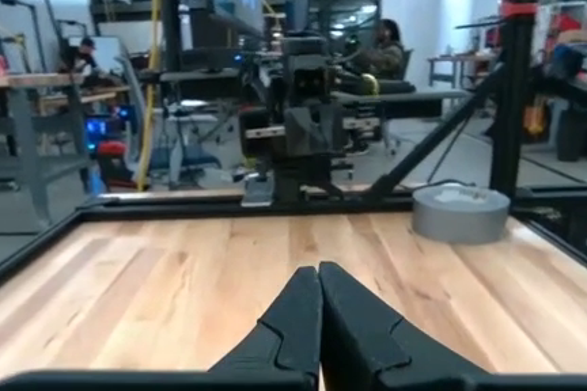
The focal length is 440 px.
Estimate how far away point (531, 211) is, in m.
0.75
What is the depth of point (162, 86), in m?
1.15
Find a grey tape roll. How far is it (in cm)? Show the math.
Position in the image: (459, 212)
Endpoints: (413, 215), (507, 215)
Size in the image = 507 - 413 = 94 px
Real size ≈ 12.9 cm
Distance = focal length × real size / size in the image = 440 × 12.9 / 94 = 60.4 cm
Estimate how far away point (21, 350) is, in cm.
43.1
